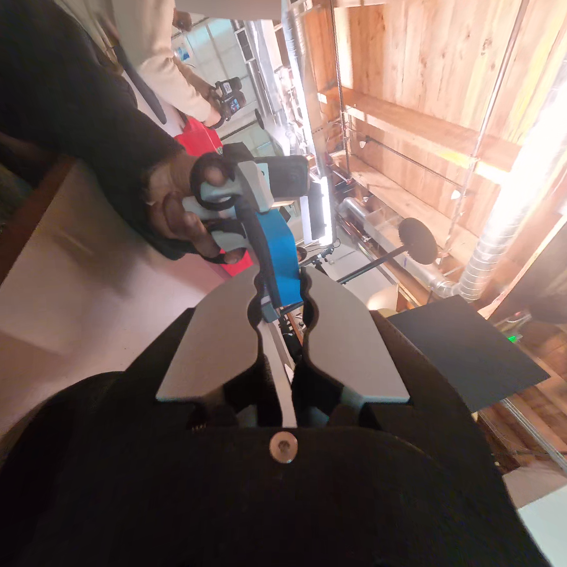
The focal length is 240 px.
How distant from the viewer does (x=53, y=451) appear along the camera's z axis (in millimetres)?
88

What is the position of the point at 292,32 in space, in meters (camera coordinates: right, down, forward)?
(0.132, -3.819, 3.617)

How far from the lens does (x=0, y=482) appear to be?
0.077 metres

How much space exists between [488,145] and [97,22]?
3.238m

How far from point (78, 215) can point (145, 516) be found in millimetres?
205

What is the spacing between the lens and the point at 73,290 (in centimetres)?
14.1

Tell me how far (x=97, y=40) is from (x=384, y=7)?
3.948 m

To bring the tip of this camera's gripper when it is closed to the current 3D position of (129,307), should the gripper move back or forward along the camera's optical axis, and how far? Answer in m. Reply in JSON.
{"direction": "forward", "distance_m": 0.034}

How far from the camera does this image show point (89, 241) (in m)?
0.172

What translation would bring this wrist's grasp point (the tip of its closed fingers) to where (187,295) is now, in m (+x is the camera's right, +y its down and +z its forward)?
(-0.115, 0.023, 0.141)

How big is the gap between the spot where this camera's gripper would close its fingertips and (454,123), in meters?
3.843

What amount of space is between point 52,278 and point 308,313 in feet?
0.464

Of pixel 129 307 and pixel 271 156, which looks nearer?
pixel 129 307

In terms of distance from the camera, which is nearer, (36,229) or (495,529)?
(495,529)

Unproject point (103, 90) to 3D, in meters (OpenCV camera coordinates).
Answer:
(-0.139, -0.149, 0.184)

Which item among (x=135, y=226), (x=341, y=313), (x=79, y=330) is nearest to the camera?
(x=341, y=313)

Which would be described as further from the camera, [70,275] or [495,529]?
[70,275]

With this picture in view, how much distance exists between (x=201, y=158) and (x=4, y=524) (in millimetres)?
204

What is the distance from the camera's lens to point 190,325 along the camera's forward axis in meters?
0.086

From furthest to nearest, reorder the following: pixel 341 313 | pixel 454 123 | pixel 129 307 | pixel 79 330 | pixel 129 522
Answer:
1. pixel 454 123
2. pixel 129 307
3. pixel 79 330
4. pixel 341 313
5. pixel 129 522

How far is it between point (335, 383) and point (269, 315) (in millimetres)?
617

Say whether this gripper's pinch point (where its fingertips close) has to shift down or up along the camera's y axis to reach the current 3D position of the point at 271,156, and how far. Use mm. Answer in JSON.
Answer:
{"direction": "up", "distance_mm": 134}

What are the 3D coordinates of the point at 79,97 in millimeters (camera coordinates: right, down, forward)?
(-150, -137, 175)

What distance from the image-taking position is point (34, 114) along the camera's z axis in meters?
0.169

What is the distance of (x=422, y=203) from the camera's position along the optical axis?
3.939 meters

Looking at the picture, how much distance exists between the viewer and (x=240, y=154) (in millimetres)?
185

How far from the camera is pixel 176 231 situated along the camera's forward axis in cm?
22.2
